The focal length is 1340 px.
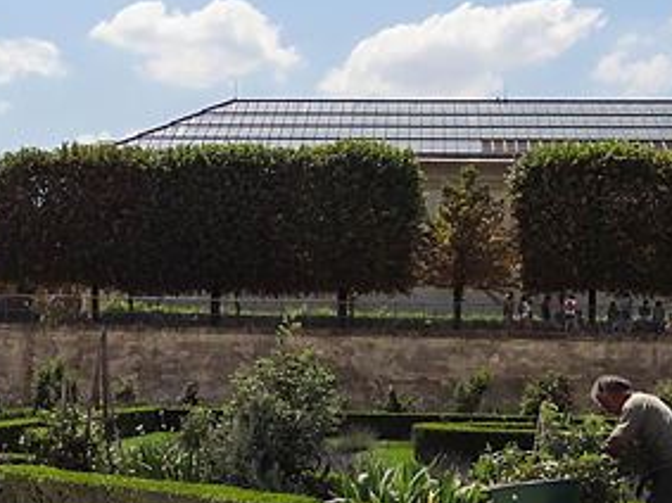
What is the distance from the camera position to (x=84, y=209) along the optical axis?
3967 centimetres

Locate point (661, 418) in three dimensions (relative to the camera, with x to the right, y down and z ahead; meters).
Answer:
(2.15, 1.11, 8.96)

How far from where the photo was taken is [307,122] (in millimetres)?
67818

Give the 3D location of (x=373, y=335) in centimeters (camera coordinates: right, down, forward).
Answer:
(96, 217, 3441)

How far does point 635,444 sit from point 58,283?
33.3 meters

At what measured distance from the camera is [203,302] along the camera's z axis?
120 feet

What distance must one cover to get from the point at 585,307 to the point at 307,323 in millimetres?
10151

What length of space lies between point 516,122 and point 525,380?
35910 millimetres

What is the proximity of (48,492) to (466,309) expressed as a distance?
25.9 metres

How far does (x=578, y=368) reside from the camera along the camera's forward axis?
33.1 meters

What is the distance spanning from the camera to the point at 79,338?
36536 millimetres

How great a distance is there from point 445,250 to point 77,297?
10978 millimetres

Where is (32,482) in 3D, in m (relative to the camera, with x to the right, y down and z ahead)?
(-2.95, 2.25, 12.79)

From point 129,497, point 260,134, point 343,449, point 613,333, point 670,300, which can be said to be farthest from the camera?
point 260,134

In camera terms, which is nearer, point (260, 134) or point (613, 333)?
point (613, 333)

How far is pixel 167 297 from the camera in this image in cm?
3710

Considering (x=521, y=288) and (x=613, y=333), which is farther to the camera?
(x=521, y=288)

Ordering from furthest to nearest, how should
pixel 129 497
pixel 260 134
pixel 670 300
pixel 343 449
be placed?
pixel 260 134, pixel 670 300, pixel 343 449, pixel 129 497

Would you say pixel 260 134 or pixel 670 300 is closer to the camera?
pixel 670 300

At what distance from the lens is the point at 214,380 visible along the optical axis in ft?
115

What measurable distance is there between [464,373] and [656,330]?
15.7 feet

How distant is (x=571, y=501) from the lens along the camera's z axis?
8.95m

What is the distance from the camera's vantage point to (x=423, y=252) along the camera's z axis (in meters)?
40.3
